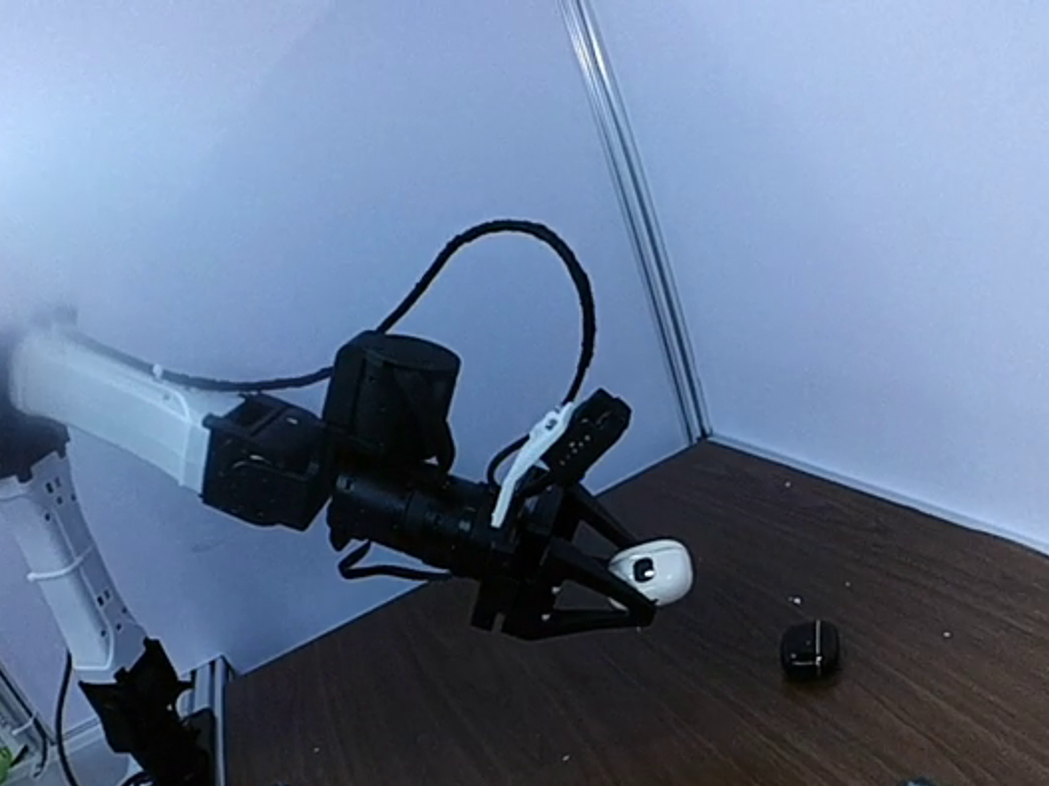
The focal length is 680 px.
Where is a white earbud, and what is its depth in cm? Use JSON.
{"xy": [655, 568], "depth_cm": 39.9}
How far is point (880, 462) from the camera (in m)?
0.682
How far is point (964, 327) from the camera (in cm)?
51.8
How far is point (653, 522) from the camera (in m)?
0.757
